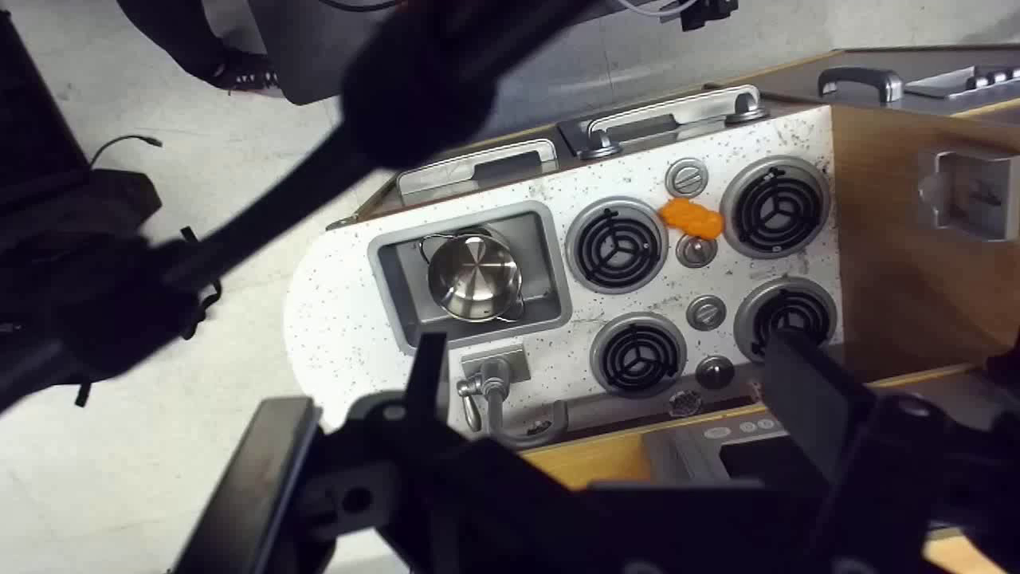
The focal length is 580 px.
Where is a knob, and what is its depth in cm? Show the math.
Location: (687, 178)
Opposite edges: (665, 178), (708, 178)
Span in pixels = 708 − 665 = 43 px
True span ≈ 5.2 cm
Depth = focal length × true span ÷ span in pixels = 580 × 5.2 ÷ 43 = 70.1 cm
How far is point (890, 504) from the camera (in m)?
0.08
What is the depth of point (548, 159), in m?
0.87
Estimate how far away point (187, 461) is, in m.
1.61
